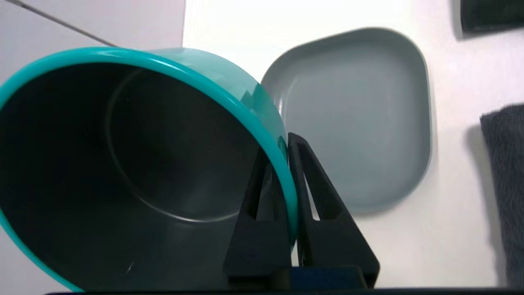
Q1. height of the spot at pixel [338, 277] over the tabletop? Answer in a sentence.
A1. Relative to the tabletop, the height of the spot at pixel [338, 277] is 17.7 cm.

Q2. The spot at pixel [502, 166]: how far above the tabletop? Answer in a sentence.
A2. Measured up from the tabletop, the spot at pixel [502, 166] is at 1.9 cm.

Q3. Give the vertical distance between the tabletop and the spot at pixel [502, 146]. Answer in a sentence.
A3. Relative to the tabletop, the height of the spot at pixel [502, 146] is 2.4 cm.

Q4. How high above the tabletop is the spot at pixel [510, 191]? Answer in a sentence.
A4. Relative to the tabletop, the height of the spot at pixel [510, 191] is 1.9 cm.

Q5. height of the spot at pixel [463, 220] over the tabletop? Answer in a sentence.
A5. Measured up from the tabletop, the spot at pixel [463, 220] is at 0.0 cm.

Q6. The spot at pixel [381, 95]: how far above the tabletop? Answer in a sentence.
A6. The spot at pixel [381, 95] is 0.0 cm above the tabletop.

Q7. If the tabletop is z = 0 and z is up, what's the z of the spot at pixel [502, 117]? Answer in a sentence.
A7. Relative to the tabletop, the height of the spot at pixel [502, 117] is 3.1 cm.

